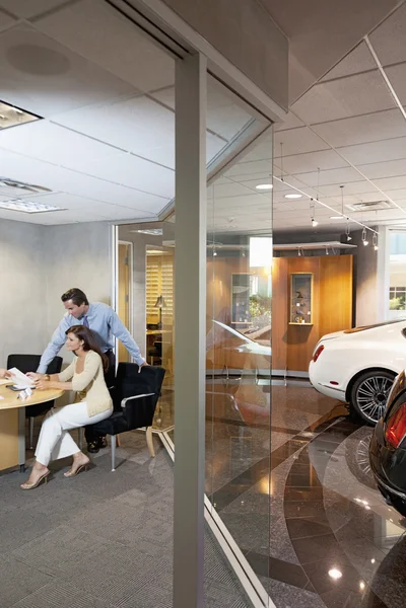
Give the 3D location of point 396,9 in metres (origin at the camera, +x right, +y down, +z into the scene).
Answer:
(0.86, -1.31, 2.15)

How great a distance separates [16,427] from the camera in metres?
4.34

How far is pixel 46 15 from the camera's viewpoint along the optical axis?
174 cm

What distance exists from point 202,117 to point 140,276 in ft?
13.5

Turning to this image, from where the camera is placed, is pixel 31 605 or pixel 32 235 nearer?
pixel 31 605

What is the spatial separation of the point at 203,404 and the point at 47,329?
5.23 meters

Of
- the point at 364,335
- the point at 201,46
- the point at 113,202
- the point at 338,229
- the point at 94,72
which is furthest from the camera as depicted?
the point at 338,229

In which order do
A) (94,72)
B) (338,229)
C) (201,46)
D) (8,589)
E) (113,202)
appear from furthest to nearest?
(338,229)
(113,202)
(8,589)
(94,72)
(201,46)

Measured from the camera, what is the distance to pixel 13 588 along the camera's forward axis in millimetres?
2611

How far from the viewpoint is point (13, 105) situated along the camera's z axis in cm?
251

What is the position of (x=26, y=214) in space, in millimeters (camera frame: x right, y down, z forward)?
(-2102, -1072, 5793)

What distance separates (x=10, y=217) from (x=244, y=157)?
4389mm

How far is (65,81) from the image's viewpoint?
88.4 inches

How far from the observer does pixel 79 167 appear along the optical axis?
144 inches

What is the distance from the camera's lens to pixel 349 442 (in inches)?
205

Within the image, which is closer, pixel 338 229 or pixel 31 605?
pixel 31 605

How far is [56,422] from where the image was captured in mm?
4188

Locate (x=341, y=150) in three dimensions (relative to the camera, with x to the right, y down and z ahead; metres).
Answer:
(1.23, -1.36, 4.30)

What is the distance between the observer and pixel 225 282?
2609mm

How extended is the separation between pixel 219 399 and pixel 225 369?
0.71ft

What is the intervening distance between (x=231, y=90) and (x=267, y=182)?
74 cm

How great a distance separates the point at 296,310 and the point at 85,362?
588cm

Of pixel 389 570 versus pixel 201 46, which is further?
pixel 389 570
